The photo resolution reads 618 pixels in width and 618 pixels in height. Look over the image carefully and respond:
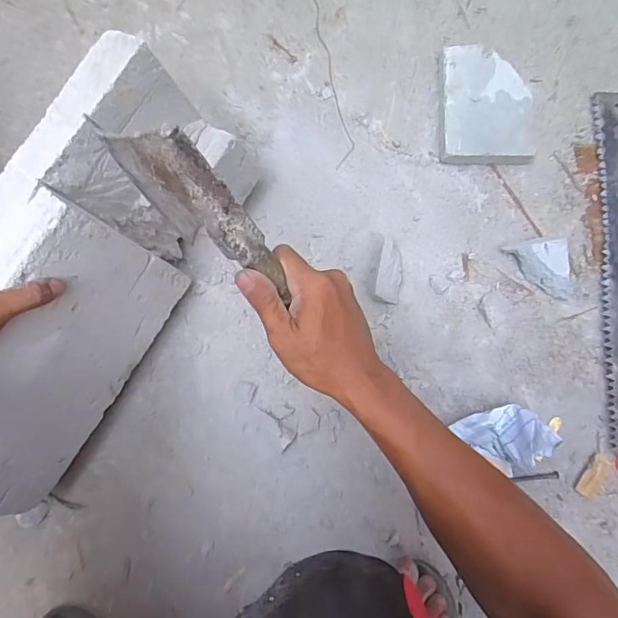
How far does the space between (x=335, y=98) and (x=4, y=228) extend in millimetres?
440

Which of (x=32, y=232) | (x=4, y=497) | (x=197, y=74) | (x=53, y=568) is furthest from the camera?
(x=197, y=74)

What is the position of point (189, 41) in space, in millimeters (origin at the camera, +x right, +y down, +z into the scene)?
(-169, -377, 625)

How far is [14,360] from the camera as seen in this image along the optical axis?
0.41 meters

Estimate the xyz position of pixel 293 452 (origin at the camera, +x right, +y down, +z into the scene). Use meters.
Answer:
(-0.019, 0.183, 0.564)

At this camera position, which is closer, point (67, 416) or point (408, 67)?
point (67, 416)

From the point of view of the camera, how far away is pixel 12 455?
45.4cm

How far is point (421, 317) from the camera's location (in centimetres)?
57.9

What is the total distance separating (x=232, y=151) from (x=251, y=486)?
16.05 inches

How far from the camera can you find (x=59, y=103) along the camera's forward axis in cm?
41.5

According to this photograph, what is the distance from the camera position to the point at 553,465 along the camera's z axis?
0.55 m

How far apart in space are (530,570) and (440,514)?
0.06m

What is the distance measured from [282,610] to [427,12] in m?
0.72

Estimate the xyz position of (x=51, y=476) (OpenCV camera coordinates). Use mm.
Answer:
(-300, 195, 517)

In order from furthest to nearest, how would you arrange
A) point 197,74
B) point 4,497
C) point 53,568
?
point 197,74 → point 53,568 → point 4,497

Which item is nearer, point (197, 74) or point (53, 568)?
point (53, 568)

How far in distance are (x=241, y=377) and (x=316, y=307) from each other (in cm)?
26.6

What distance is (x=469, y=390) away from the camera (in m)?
0.57

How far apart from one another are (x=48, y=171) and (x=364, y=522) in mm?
518

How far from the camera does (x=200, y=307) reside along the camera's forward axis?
1.909 ft

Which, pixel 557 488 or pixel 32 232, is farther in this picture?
pixel 557 488

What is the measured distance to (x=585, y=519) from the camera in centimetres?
54.6

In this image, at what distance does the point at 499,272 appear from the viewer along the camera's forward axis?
0.58 meters
